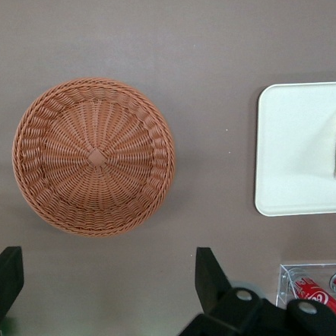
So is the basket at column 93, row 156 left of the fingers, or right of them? Pretty sure it's left.
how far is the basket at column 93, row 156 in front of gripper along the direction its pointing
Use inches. 16.4in.
